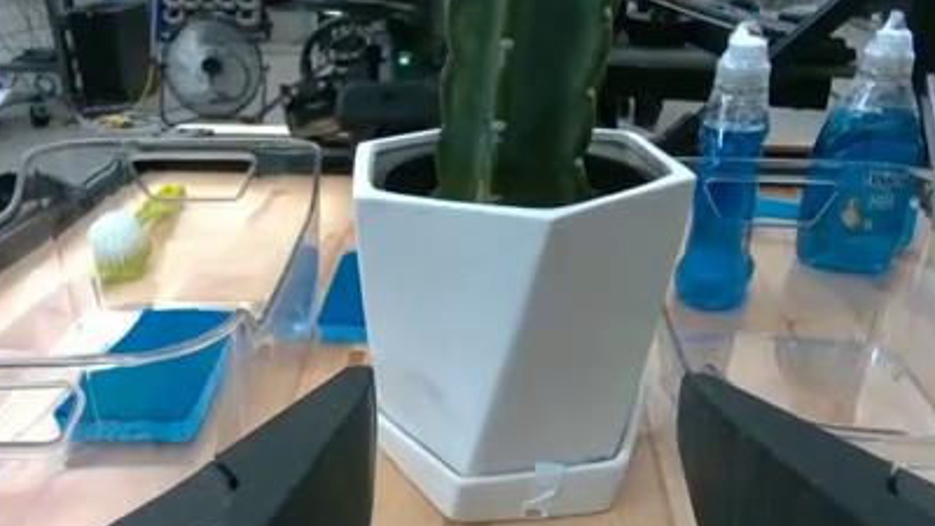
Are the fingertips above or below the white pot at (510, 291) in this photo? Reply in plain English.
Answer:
The fingertips appear below the white pot at (510, 291) in the photo.
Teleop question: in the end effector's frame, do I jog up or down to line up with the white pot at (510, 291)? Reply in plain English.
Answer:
Move the gripper down.
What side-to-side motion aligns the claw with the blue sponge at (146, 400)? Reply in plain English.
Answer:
16.0 centimeters left, approximately.
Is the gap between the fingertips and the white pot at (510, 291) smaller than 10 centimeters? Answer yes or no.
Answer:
No
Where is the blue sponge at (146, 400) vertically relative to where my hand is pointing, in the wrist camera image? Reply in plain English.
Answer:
That's 12.2 centimeters down, gripper frame.
